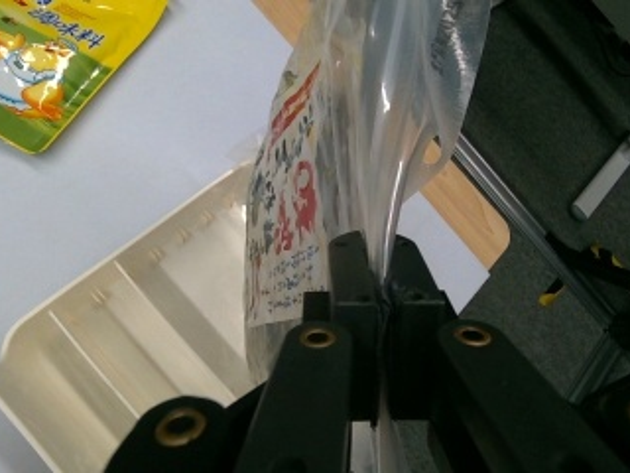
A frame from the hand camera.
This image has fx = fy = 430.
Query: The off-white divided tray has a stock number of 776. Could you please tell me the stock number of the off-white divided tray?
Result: The stock number of the off-white divided tray is 776.
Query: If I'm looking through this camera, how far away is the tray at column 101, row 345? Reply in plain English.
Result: Looks like 325mm.
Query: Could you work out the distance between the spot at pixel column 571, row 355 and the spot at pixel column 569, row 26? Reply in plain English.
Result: About 1331mm apart.
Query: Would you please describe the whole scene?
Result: A black gripper is holding a clear plastic bag with red and black printing above a table with a white surface and wooden edges. An off-white tray with dividers lies on the table, and part of a yellow and green packet is visible at the top left. Dark flooring and some metal framework can be seen on the right.
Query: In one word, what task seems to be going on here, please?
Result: Grasping
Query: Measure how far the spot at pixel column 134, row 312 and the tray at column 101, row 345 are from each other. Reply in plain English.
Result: approx 33mm
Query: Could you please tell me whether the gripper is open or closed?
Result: The gripper is closed, pinching clear plastic between its jaws.
